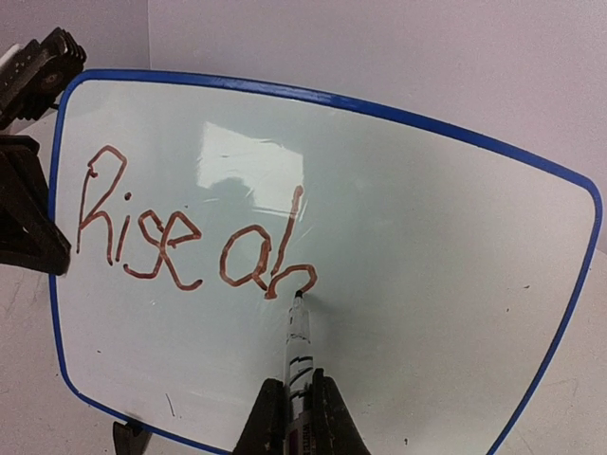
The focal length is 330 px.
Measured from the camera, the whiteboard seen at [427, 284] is 13.9 cm away.
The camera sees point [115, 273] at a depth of 15.1 cm.
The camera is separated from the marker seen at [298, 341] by 11.1 cm.
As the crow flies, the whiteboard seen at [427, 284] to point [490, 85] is 44.7 cm.
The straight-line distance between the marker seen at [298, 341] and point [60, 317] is 15.6 cm.
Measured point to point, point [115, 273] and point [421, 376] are 16.7 cm apart.
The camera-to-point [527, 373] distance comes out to 14.3 cm.
